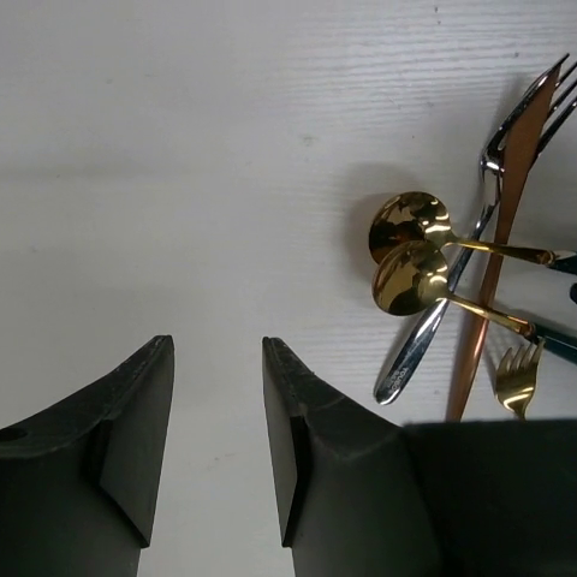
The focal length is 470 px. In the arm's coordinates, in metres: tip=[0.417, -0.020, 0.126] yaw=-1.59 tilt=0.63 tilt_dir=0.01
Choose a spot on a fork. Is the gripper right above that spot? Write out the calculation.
Fork: at (516, 372)
Where the gripper would land: (226, 273)
Offset right in the image ≈ 0.165 m
Offset up in the image ≈ -0.058 m
Image right, in the arm's axes = (cos(yaw), sin(yaw)) = (cos(-1.59), sin(-1.59)) = (-0.019, -1.000)
Image up, in the arm's axes = (-sin(yaw), cos(yaw)) = (1.000, -0.019)
Move = offset right × image right + offset up × image up = 0.165 × (-0.019, -1.000) + (-0.058) × (1.000, -0.019) = (-0.061, -0.164) m
New position = tip + move = (0.417, -0.020) + (-0.061, -0.164) = (0.356, -0.184) m
Length of the move = √((-0.061)² + (-0.164)²) = 0.175 m
Lined up (within 0.02 m)? 0.175 ≥ 0.02, so no
